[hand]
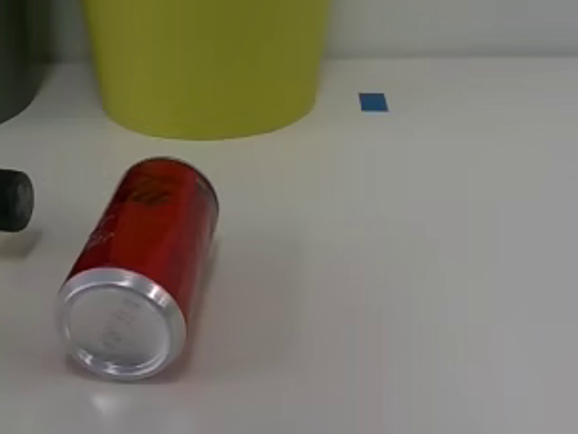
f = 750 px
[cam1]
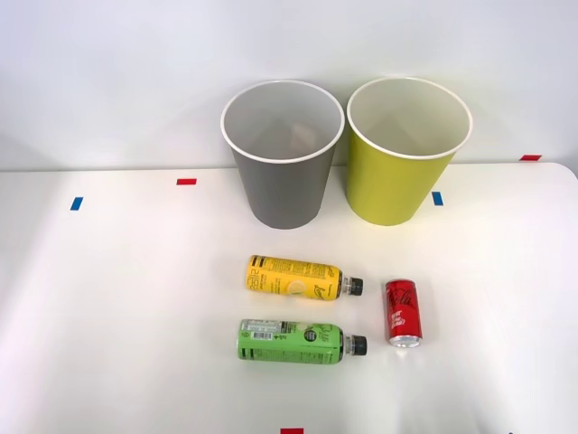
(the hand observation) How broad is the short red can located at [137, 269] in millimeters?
51
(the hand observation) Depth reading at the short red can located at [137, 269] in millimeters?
275
